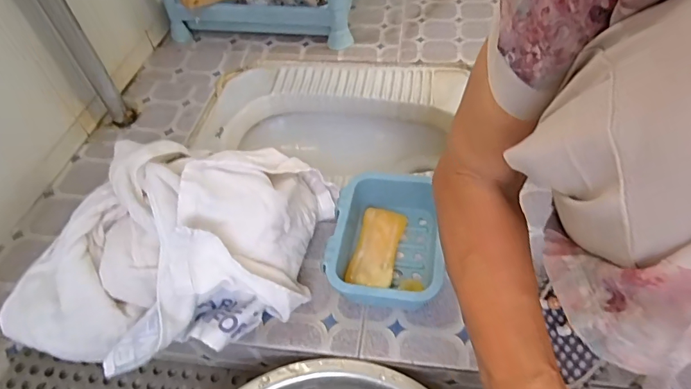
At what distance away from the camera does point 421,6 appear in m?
0.960

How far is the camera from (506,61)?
0.812 feet

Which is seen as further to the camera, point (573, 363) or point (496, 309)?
point (573, 363)

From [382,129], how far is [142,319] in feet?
1.698

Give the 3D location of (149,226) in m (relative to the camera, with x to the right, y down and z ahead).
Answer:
(-0.213, 0.036, 0.485)

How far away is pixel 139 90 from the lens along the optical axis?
834mm

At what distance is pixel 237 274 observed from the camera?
1.464ft

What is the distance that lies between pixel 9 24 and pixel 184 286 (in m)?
0.486

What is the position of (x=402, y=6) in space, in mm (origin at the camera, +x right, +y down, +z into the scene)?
(127, -411, 974)

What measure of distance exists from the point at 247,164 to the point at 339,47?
1.431 feet

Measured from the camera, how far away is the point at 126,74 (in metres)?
0.853

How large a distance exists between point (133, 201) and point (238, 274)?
15.6 cm

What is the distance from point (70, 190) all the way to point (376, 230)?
1.569 feet

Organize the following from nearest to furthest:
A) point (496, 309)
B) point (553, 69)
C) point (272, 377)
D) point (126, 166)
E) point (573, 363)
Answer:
point (553, 69) < point (496, 309) < point (573, 363) < point (272, 377) < point (126, 166)

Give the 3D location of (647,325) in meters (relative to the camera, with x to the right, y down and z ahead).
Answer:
(0.112, 0.048, 0.155)

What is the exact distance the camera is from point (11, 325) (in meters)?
0.515

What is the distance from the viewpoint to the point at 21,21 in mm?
641

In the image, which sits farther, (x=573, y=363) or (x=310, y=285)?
(x=310, y=285)

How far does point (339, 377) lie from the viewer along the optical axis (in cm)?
46.4

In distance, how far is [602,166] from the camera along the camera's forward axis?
0.522 feet

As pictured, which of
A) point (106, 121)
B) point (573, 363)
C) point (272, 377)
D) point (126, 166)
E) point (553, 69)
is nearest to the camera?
point (553, 69)

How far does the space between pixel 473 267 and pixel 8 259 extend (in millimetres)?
614

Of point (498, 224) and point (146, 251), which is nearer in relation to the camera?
point (498, 224)
